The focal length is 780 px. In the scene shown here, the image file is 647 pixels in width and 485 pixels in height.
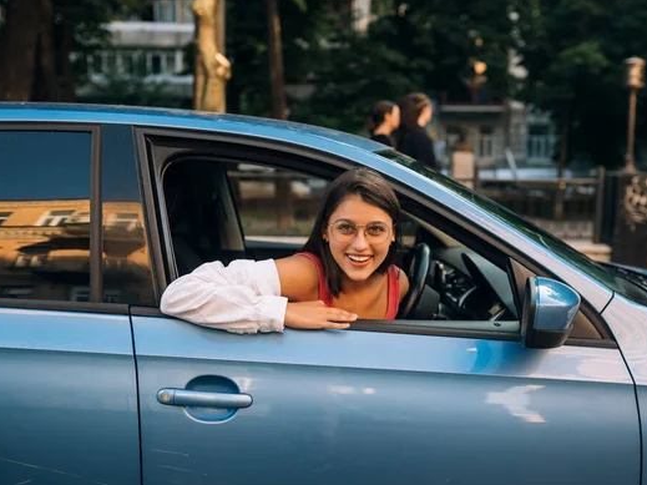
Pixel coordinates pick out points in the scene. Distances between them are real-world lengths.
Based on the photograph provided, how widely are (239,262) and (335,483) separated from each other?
70cm

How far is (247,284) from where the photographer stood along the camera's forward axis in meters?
2.25

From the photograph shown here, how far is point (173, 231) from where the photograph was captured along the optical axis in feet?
9.79

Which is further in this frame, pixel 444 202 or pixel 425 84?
pixel 425 84

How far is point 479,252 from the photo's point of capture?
2265 mm

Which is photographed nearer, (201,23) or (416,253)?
(416,253)

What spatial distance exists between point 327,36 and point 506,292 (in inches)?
794

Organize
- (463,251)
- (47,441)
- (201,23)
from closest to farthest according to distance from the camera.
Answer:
(47,441)
(463,251)
(201,23)

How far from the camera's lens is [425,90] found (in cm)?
2714

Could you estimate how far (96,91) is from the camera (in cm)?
2875

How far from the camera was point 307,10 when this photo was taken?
2120 cm

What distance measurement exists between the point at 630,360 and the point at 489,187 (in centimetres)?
914

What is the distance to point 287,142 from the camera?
2309 mm

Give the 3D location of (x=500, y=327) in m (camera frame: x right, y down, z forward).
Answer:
(0.51, 0.24, 2.22)

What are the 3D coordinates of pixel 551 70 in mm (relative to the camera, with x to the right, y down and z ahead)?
(7414, -5591, 25113)

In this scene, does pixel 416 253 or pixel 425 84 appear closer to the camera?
pixel 416 253

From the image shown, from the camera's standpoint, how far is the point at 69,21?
18706mm

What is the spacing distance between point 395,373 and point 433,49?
2457 centimetres

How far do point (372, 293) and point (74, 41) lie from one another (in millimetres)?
21323

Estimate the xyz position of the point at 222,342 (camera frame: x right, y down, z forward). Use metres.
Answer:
(-0.27, 0.27, 2.09)

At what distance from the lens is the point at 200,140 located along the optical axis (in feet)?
7.65

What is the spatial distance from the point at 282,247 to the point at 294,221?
5.06m

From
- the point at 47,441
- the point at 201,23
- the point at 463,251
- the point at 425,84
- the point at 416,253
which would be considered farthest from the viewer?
the point at 425,84
